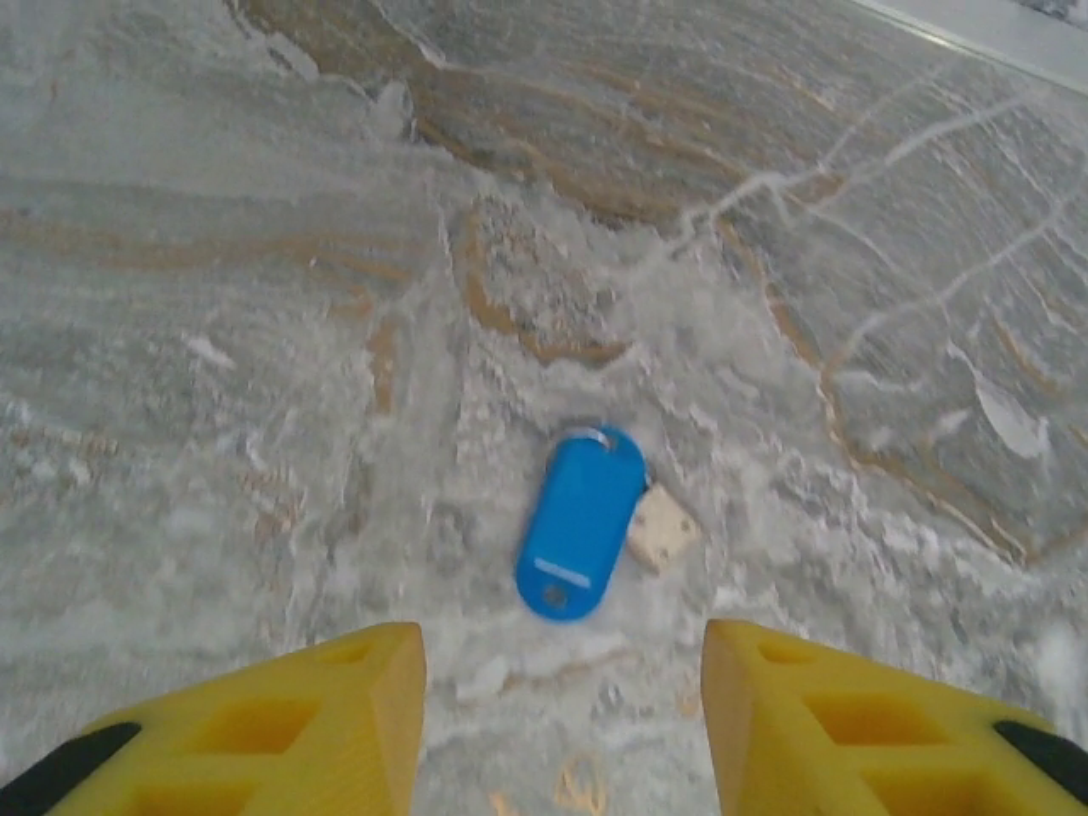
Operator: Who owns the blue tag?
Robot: Can't tell from the photo.
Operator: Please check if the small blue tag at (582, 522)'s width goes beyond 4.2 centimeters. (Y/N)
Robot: N.
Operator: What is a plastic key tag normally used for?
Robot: It is used to label keys so they can be identified.
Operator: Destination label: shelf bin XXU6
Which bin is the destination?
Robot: Bin XXU6
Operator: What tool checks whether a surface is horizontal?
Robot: A spirit level
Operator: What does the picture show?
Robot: A blue plastic tag and a small pale cube with dark dots lie on a gray, veined stone-like surface, with two yellow gripper fingers at the bottom.
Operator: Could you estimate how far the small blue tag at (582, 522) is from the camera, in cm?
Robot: 15.8 centimeters.
